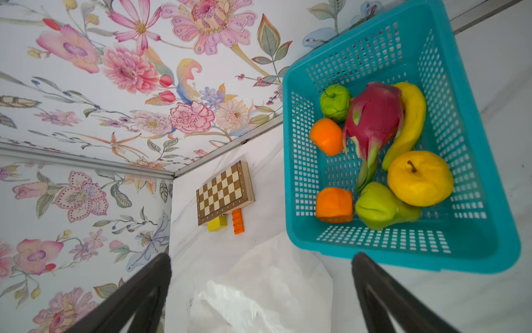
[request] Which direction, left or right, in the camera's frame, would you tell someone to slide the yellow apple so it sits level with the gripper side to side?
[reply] Left
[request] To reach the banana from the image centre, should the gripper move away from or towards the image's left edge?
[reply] Away from
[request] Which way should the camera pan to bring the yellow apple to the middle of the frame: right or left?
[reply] Right
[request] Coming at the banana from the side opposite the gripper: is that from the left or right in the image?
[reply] Right
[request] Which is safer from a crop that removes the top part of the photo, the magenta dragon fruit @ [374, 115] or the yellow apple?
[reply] The yellow apple
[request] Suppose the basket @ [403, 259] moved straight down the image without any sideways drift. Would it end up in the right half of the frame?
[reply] Yes
